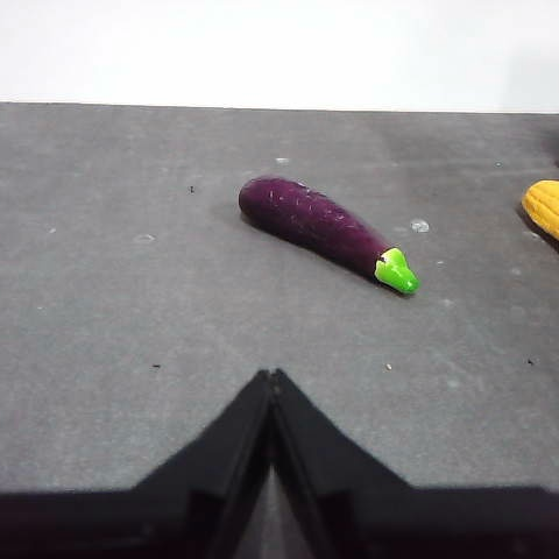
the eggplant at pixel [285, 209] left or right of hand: Right
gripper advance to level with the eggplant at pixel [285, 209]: 29.5 cm
